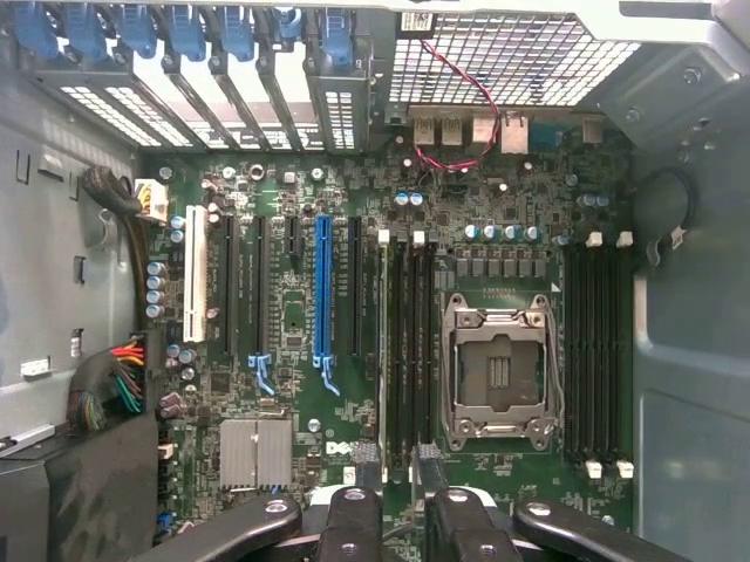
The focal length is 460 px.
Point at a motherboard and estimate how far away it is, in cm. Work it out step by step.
Pixel: (379, 299)
Edges: (165, 331), (627, 328)
Size in the image = √((627 − 165)² + (331 − 328)²) = 462 px
Real size ≈ 30.4 cm
Depth = focal length × real size / size in the image = 460 × 30.4 / 462 = 30.3 cm
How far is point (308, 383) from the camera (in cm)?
30.1
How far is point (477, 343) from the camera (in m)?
0.301
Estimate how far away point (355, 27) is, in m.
0.190
